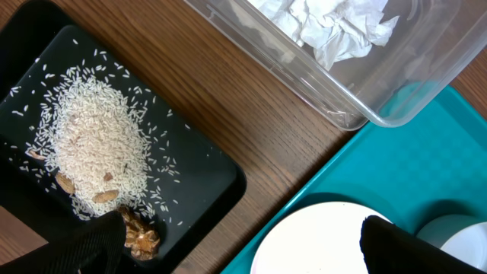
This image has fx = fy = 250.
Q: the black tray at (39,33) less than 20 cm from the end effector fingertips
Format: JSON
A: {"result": false}
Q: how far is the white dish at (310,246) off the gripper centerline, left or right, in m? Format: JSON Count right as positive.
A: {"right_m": 0.078}
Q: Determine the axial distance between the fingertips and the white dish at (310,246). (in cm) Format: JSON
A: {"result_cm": 13.6}
